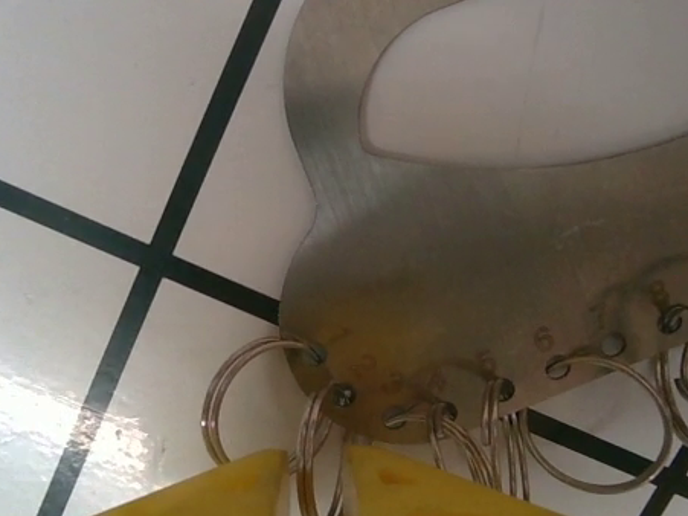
Query: How far into the scene is the spot at (359,80), counting from the camera? (Unit: cm)
Result: 9.3
Query: What's the distance from my viewpoint to the spot at (64,296)? (Unit: cm)
Result: 9.4
Query: Less than 6.1 centimeters between the lens and the spot at (244,434)?
Result: no
Query: Give me the range from the camera to the spot at (629,512). (Unit: cm)
Result: 11.4
